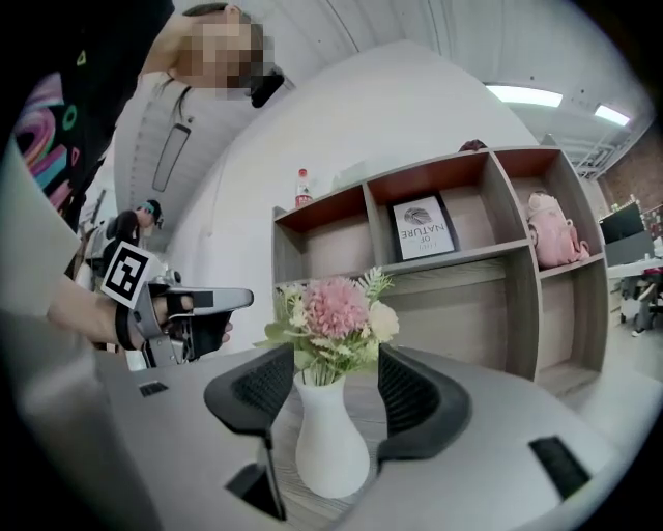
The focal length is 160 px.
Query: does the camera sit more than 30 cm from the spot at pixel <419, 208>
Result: Yes
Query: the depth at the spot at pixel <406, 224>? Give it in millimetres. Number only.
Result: 403
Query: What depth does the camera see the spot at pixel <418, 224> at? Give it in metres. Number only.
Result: 0.389
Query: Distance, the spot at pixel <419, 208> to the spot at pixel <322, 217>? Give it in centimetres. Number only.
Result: 30.4
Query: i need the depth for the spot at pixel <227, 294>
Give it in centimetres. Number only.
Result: 17.4
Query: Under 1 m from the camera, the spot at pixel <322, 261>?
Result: Yes
